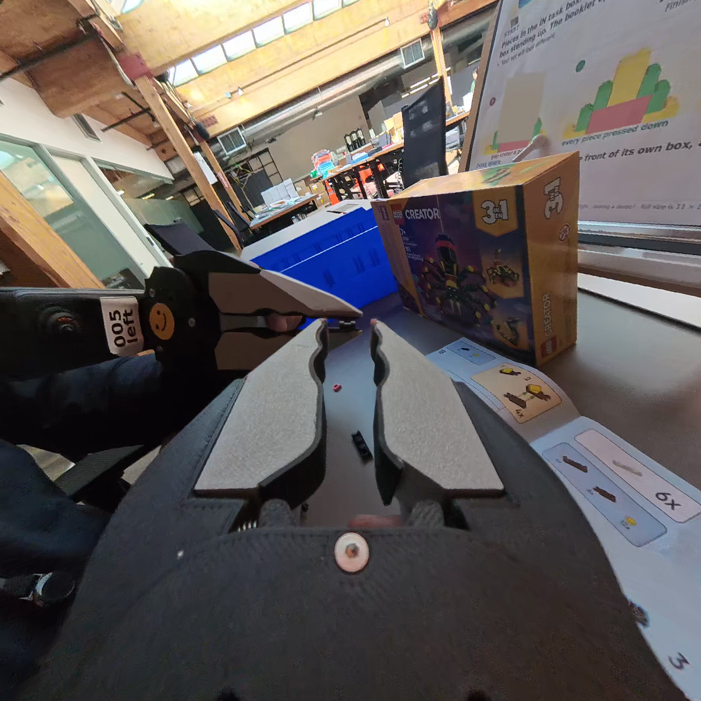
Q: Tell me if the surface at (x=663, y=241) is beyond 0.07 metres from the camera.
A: yes
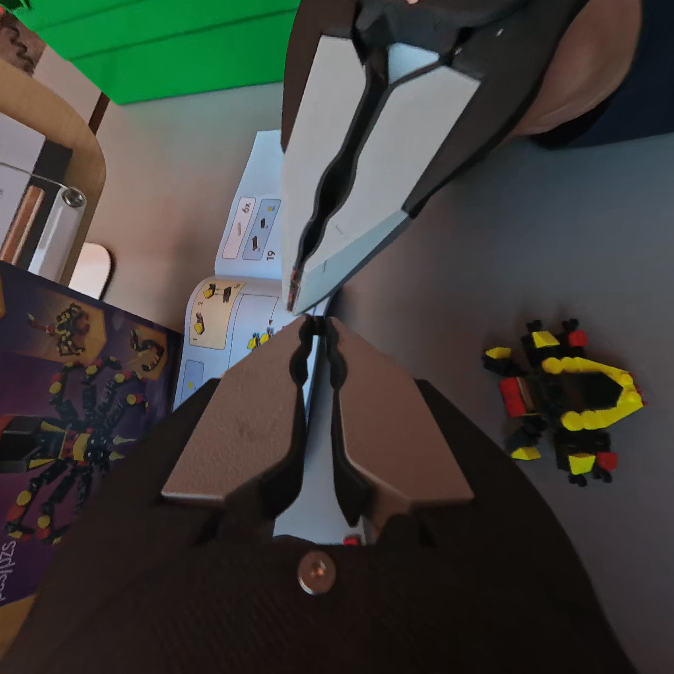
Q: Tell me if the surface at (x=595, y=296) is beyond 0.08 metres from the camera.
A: yes
